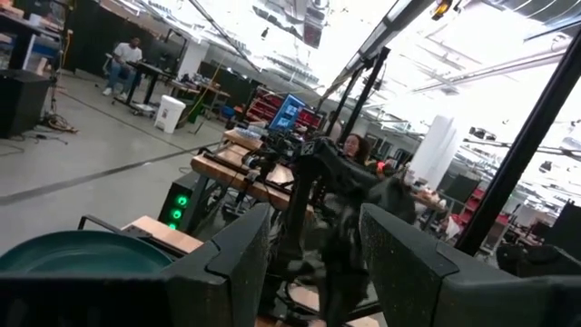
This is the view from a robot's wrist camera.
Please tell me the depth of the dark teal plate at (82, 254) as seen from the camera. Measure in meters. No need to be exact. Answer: 0.4 m
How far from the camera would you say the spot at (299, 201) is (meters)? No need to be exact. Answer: 0.7 m
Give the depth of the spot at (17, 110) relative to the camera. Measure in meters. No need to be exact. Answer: 2.7 m
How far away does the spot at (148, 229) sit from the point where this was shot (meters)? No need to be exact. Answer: 0.8 m
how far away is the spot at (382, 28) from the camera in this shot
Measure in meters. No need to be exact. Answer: 2.5 m
